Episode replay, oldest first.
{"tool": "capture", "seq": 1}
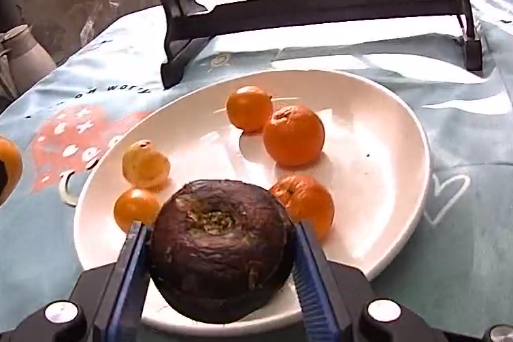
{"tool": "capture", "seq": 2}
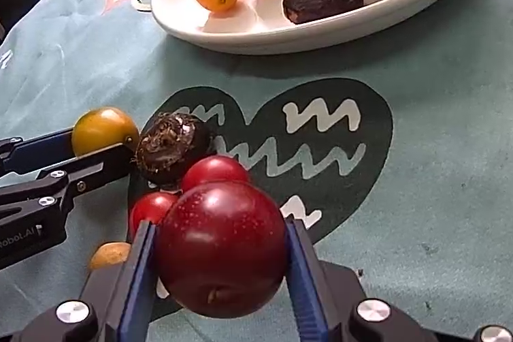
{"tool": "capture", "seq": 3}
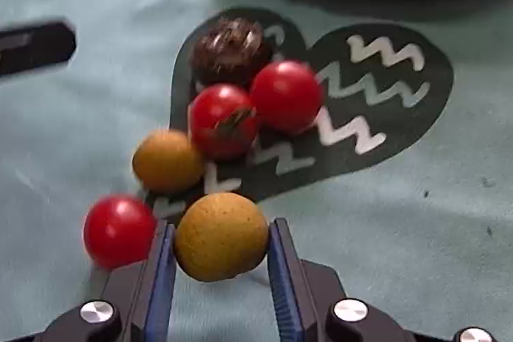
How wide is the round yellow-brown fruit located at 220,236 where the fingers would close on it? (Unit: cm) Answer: Probably around 2.6 cm.
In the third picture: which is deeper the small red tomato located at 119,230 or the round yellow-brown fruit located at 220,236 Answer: the small red tomato
